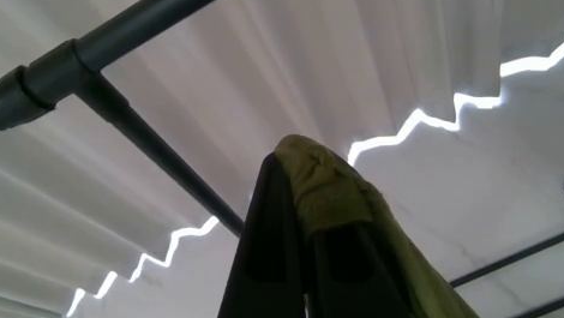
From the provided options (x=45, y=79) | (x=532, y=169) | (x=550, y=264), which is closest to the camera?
(x=45, y=79)

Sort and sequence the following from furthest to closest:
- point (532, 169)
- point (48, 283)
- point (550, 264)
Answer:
point (48, 283) > point (532, 169) > point (550, 264)

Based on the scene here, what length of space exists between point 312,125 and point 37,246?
1053 millimetres

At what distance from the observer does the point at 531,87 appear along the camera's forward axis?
137.3cm

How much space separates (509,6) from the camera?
46.46 inches

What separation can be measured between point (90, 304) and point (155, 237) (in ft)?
1.400

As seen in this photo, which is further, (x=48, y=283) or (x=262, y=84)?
(x=48, y=283)

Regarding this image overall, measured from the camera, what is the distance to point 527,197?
1181 millimetres

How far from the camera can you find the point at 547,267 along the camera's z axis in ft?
3.496

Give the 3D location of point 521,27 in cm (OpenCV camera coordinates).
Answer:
(75.1, -41.5, 126.6)

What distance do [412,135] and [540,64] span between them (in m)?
0.486

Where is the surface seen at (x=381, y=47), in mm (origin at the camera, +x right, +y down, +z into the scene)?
(284, -322, 1144)

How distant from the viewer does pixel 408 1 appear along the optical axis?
1064mm

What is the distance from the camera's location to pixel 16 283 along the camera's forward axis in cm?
139.7

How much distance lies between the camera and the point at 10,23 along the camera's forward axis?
2.579ft

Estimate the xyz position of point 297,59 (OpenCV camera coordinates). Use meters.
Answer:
(0.041, -0.278, 1.092)

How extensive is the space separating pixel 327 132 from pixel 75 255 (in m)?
1.033

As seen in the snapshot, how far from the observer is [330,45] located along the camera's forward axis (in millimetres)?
1098

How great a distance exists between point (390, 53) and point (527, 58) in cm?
56.8

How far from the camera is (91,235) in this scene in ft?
4.458

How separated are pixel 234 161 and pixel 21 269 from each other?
2.930 ft

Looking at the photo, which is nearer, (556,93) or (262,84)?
(262,84)
